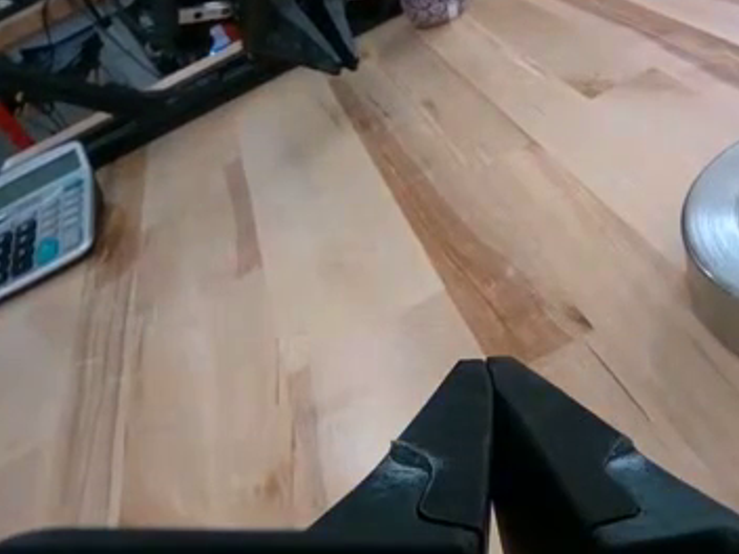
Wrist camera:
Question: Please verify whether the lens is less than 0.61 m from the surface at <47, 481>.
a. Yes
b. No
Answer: a

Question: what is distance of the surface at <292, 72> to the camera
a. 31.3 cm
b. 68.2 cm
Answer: b

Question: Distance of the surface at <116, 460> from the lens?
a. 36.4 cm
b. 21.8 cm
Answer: a

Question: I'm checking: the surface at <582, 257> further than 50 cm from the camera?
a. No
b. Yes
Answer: a

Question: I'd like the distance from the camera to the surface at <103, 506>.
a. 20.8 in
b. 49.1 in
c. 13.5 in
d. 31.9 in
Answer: c

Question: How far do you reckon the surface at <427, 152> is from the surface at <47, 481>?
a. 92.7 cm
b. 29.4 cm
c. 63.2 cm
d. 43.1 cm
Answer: b

